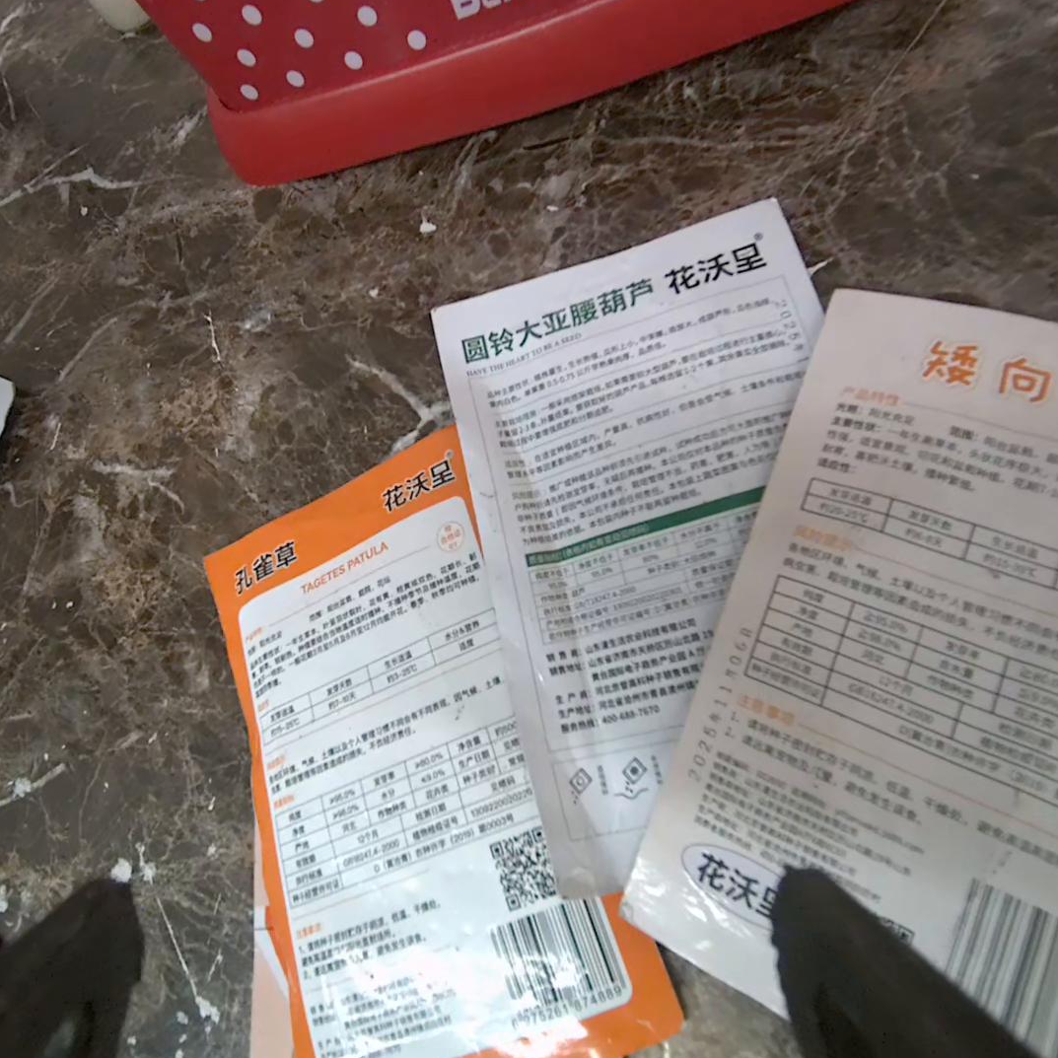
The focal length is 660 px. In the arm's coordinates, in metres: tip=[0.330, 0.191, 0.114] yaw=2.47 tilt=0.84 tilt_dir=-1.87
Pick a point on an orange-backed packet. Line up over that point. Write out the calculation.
Orange-backed packet: at (466, 985)
Going straight down, the gripper lands at: (586, 837)
Offset right in the image ≈ -0.034 m
Offset up in the image ≈ -0.036 m
Image right, in the arm's axes = (cos(yaw), sin(yaw)) = (cos(2.47), sin(2.47)) = (-0.783, 0.622)
Image up, in the arm's axes = (-sin(yaw), cos(yaw)) = (-0.622, -0.783)
Move = offset right × image right + offset up × image up = -0.034 × (-0.783, 0.622) + (-0.036) × (-0.622, -0.783) = (0.049, 0.007) m
Goal = tip + move = (0.330, 0.191) + (0.049, 0.007) = (0.379, 0.198) m
Length of the move = √(0.049² + 0.007²) = 0.049 m
Lined up to begin with (within 0.02 m)? 0.049 ≥ 0.02, so no
